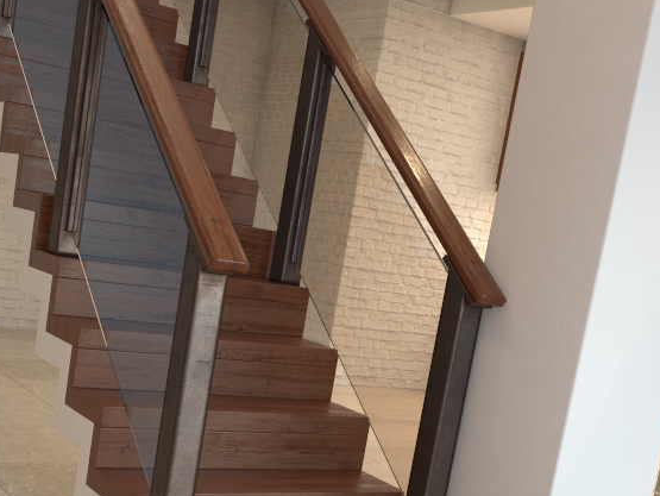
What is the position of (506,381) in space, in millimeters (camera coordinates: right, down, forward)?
(521, 395, 3068)

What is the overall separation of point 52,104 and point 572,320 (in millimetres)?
1976

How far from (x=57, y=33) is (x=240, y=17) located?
1.00m

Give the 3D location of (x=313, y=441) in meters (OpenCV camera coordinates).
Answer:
(-0.06, 0.65, 3.43)

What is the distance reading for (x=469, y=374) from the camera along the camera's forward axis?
3.18 meters

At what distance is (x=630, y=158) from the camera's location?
2.86 m

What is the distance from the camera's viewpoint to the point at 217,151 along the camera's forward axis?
4.52 metres

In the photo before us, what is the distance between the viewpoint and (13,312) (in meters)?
7.88

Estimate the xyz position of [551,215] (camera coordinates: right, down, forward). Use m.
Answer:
(0.63, -0.09, 3.02)

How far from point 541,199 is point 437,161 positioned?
5021 millimetres

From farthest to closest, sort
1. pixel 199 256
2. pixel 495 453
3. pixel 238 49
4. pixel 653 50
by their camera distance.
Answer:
1. pixel 238 49
2. pixel 495 453
3. pixel 653 50
4. pixel 199 256

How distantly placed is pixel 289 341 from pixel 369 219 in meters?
0.53

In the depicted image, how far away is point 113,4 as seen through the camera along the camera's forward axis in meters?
3.26

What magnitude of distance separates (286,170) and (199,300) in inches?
60.7

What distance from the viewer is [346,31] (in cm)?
802

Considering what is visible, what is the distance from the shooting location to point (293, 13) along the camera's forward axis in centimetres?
420

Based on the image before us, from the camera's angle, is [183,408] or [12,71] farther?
[12,71]

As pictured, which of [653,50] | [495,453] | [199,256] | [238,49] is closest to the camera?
[199,256]

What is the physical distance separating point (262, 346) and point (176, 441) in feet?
3.17

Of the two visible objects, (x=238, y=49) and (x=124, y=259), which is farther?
(x=238, y=49)

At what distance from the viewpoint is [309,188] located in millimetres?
3948

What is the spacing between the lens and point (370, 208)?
362 cm

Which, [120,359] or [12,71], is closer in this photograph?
[120,359]
